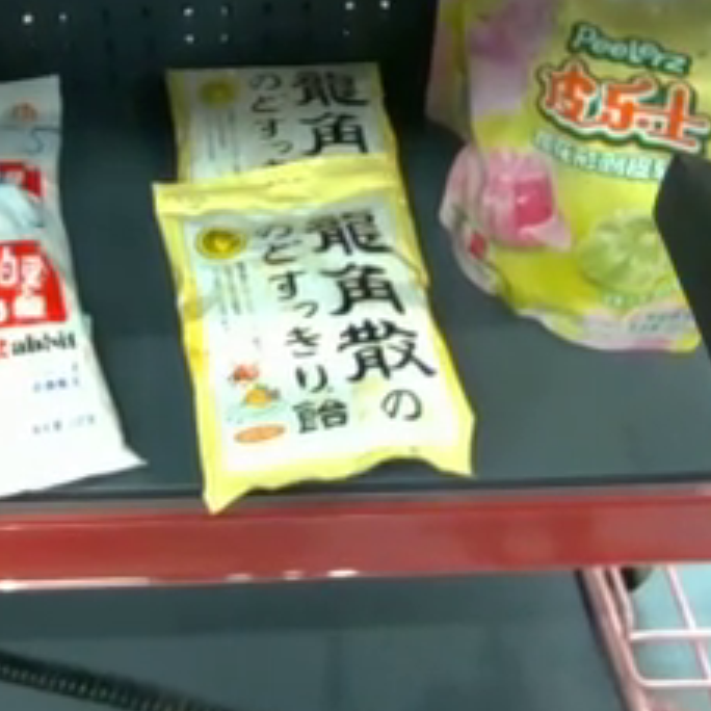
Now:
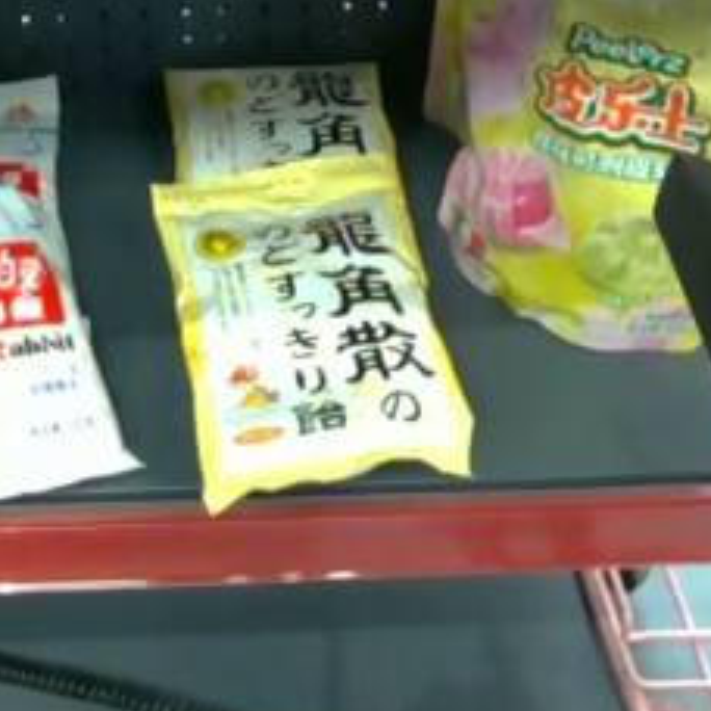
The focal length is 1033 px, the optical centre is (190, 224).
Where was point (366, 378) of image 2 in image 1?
[367, 377]
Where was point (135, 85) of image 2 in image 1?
[137, 84]
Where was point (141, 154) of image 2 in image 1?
[143, 153]
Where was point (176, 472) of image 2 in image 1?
[177, 470]
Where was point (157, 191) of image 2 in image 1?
[159, 190]
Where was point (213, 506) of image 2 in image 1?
[214, 504]
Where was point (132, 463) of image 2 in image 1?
[133, 460]
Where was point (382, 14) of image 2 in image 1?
[383, 13]
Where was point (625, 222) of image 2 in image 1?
[626, 222]
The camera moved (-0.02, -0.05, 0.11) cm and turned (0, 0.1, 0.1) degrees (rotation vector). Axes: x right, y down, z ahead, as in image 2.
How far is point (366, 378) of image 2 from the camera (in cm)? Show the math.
Match in image 1: (367, 377)
Lens distortion: small
With the camera's turn undone = (367, 377) rotated by (0, -0.1, -0.1) degrees = (365, 377)
Parallax in x = 365 - 366 = -1 px, too small to triangulate
Depth: about 41.6 cm
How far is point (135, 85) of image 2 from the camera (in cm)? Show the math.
Match in image 1: (137, 84)
Lens distortion: small
With the camera's turn undone = (137, 84) rotated by (0, -0.1, -0.1) degrees = (135, 84)
Parallax in y = 84 - 85 = -1 px, too small to triangulate
Depth: about 55.4 cm
